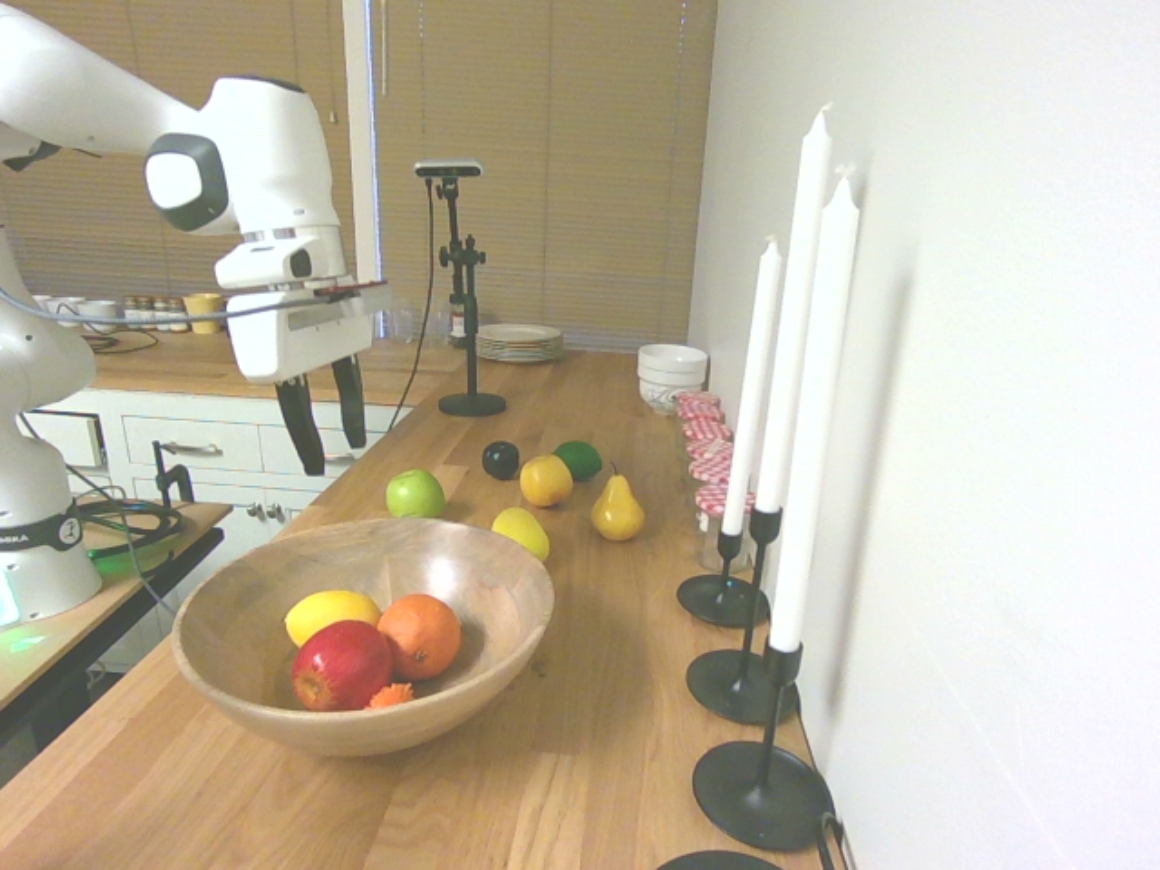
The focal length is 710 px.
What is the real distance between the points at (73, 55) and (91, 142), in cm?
8.1
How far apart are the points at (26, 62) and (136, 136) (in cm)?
10.3
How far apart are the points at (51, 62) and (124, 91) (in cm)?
6.1
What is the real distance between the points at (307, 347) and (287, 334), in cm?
3.1
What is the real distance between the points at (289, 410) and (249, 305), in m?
0.104
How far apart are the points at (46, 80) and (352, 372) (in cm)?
39.7
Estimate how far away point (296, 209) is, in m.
0.617
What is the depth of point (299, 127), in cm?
60.9
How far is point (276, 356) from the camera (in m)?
0.586
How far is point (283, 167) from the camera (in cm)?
60.4
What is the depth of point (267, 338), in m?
0.581
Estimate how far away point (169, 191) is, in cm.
63.0
